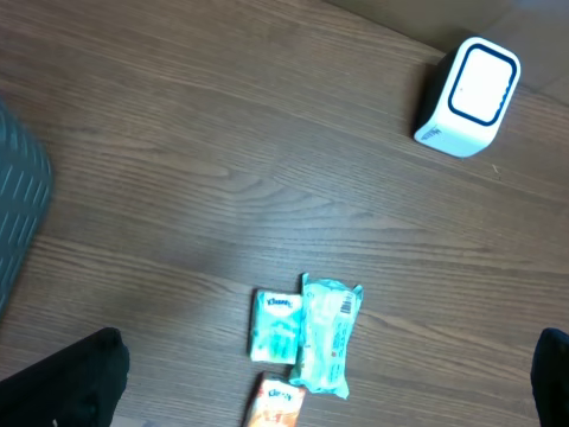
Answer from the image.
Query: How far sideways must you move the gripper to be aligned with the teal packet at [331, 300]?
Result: 21 millimetres right
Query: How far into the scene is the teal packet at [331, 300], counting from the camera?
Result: ~443 millimetres
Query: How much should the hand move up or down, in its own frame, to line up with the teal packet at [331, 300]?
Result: 212 millimetres down
